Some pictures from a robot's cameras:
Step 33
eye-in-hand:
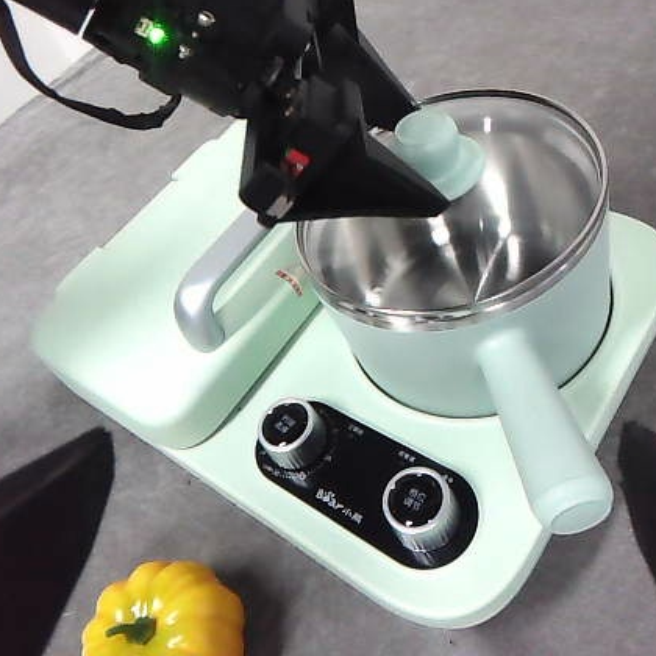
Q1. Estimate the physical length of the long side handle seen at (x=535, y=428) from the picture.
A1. 0.087m

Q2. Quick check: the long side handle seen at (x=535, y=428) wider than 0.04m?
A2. no

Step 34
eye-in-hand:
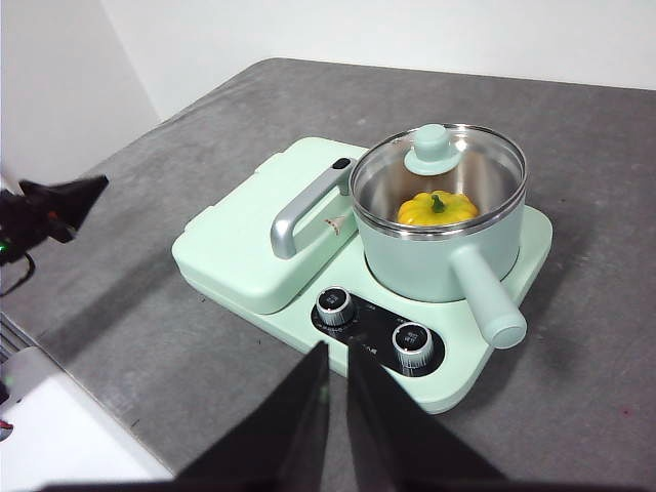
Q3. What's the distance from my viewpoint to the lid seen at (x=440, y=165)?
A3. 0.392m

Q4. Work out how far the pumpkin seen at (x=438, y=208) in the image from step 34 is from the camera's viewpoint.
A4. 0.422m

